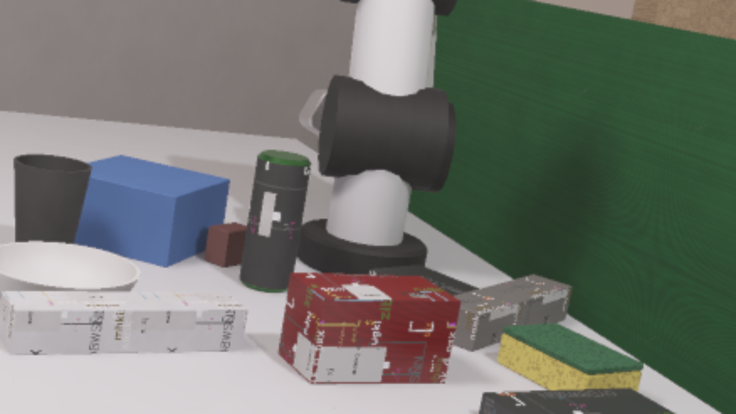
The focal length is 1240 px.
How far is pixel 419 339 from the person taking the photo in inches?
40.23

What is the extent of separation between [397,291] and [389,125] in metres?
0.314

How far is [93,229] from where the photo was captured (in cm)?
125.7

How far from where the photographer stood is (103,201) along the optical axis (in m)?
1.248

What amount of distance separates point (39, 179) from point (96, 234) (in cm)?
13.5

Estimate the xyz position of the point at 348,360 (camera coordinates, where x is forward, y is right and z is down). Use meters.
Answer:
(0.997, -0.015, 0.123)

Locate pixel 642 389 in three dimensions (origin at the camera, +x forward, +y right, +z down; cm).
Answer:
(112.5, 23.9, 16.0)

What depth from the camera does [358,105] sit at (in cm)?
129.6

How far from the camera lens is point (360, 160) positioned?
1.305m

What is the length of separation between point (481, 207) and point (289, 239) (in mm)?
778

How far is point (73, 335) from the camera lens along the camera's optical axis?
3.120 ft

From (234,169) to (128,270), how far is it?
72.8 centimetres

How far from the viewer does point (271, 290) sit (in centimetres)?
121.2

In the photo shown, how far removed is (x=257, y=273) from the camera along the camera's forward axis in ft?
3.965

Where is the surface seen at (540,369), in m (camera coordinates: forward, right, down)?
(1.083, 0.146, 0.138)

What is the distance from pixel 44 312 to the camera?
36.76 inches

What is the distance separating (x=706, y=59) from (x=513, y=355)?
539 mm
